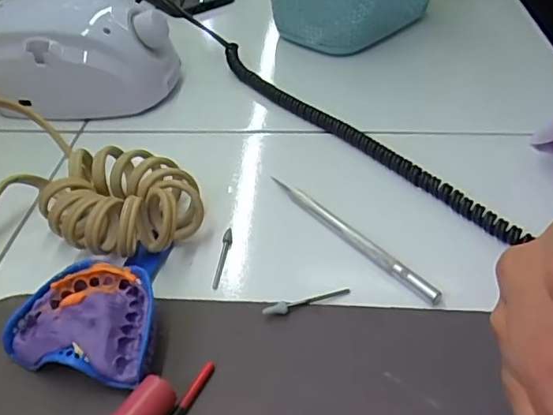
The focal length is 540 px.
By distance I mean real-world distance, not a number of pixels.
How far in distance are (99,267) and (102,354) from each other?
5.2 cm

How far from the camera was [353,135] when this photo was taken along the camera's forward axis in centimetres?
38.5

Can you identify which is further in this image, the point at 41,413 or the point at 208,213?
the point at 208,213

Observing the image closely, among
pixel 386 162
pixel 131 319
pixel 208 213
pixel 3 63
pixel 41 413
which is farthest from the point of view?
pixel 3 63

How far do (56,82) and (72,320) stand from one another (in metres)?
0.235

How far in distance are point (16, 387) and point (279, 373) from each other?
125 mm

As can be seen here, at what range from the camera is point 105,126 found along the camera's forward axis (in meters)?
0.424

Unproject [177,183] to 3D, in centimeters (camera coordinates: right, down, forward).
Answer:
(-5.8, -1.4, 31.0)

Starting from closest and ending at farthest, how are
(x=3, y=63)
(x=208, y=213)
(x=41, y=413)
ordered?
1. (x=41, y=413)
2. (x=208, y=213)
3. (x=3, y=63)

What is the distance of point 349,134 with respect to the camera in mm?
388

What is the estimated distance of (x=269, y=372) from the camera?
0.823 ft

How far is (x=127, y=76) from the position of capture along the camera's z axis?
413mm

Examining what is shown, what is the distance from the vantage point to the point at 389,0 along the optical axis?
488 mm

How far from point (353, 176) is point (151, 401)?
0.226 metres

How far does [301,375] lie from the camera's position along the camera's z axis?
0.250 metres

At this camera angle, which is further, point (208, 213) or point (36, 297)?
point (208, 213)

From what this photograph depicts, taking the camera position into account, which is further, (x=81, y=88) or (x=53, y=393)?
(x=81, y=88)

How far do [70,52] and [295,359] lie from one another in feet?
0.947

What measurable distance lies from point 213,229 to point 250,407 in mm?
119

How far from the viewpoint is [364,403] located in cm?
23.9

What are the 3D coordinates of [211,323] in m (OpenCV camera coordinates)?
(-0.033, 0.060, 0.274)

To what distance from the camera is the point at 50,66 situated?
1.322ft

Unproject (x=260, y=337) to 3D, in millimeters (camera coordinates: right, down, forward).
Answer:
(-8, 64, 266)
